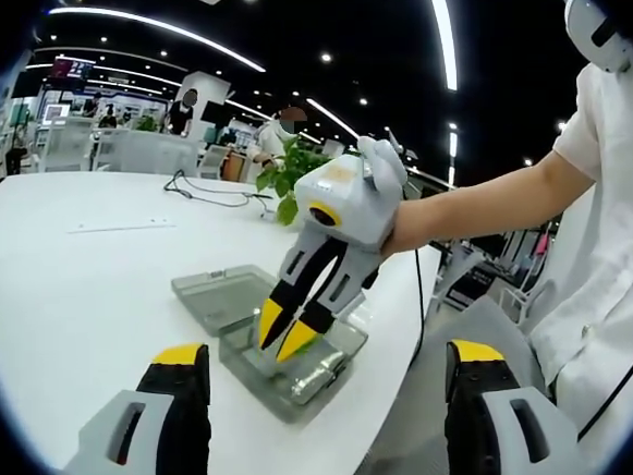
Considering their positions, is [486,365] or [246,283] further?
[246,283]

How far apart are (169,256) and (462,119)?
14.390 ft

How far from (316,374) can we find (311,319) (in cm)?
12.0

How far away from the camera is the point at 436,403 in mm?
206

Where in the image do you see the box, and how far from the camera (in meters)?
(300,385), 0.224 meters

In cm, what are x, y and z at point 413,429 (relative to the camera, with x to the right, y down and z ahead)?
(11.3, 22.8, 18.2)

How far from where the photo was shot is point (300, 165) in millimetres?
731

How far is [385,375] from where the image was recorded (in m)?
0.28

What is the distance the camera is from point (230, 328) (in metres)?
0.22

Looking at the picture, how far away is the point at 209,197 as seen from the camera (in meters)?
0.81

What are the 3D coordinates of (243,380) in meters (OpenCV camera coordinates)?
(-0.078, 0.149, 0.198)

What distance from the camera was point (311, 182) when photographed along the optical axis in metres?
0.16

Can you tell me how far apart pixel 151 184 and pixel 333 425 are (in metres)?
0.93

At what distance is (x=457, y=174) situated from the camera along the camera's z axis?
4702mm

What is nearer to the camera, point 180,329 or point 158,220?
point 180,329

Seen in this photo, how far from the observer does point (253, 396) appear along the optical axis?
0.619 feet

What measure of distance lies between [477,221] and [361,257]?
5.77 inches

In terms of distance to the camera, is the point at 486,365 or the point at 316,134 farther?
the point at 316,134
